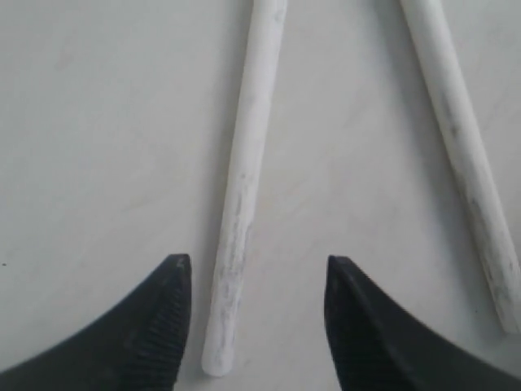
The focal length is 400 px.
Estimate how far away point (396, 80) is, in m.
0.180
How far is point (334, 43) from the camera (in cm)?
17.6
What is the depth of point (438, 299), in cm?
19.5
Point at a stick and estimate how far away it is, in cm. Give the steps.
Location: (424, 14)
Edge pixels: (453, 168), (487, 158)
Span in pixels = sqrt((487 - 453)^2 + (168 - 158)^2) = 35 px
True span: about 1.6 cm
Distance from the camera = focal length * true span / span in pixels = 400 * 1.6 / 35 = 18.3 cm
